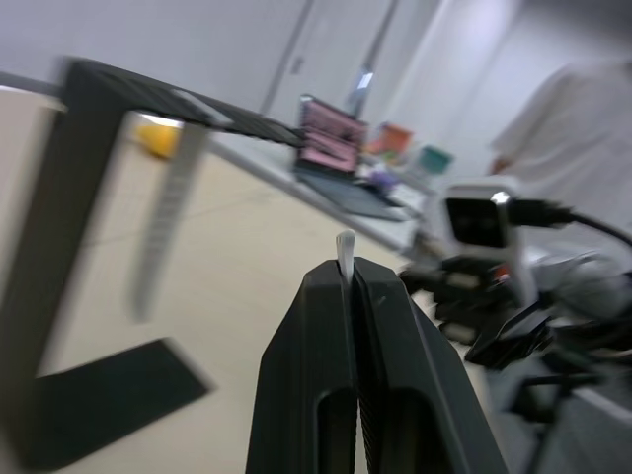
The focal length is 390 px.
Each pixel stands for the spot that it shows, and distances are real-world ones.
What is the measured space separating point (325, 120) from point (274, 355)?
1044 millimetres

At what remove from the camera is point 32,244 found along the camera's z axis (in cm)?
14.4

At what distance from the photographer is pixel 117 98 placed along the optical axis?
12.5 cm

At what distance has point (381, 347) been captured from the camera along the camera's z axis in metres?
0.062

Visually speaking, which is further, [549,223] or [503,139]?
[503,139]

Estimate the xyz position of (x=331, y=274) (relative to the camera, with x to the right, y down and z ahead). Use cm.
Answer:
(0.4, 0.8, 8.1)

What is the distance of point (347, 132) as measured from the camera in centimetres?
111.6

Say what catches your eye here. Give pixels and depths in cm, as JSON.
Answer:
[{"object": "person", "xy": [582, 127], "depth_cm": 94.2}]

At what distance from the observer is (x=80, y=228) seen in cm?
13.6

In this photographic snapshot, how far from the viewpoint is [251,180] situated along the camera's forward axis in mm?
763

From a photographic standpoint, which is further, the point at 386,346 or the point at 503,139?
the point at 503,139

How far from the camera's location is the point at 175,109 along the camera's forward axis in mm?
130

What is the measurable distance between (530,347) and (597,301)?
7.2cm

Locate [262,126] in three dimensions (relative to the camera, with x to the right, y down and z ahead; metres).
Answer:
(-0.023, -0.050, 0.177)

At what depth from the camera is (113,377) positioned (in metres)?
0.226

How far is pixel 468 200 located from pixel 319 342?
223 mm

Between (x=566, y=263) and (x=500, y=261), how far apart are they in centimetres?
7.1
